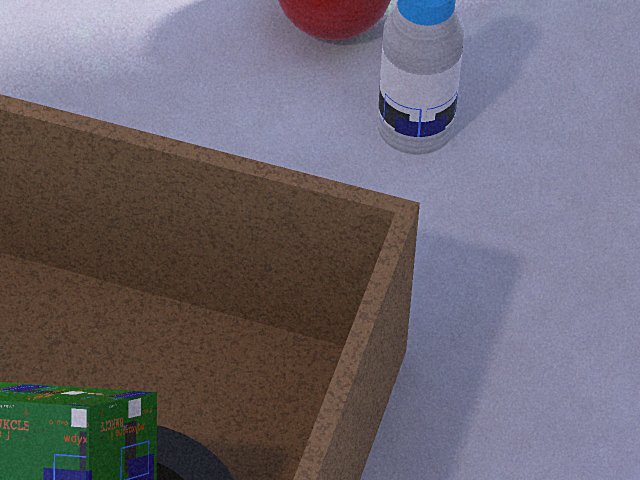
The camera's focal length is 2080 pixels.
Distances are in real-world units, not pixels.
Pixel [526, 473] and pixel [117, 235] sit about 23.5 centimeters from each other.
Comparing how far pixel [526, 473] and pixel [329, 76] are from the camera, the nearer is pixel [526, 473].
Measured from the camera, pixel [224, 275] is 103.8 centimeters away.
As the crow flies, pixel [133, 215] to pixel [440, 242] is 17.4 centimeters.
